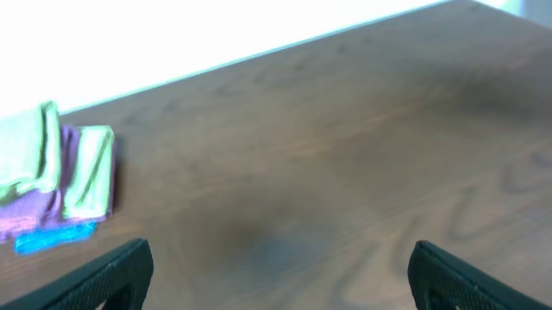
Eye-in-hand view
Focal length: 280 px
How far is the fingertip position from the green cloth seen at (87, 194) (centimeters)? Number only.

39.6

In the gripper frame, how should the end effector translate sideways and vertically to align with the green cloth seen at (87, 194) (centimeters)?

26.6 left, then 14.7 down

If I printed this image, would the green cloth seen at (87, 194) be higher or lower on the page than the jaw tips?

higher

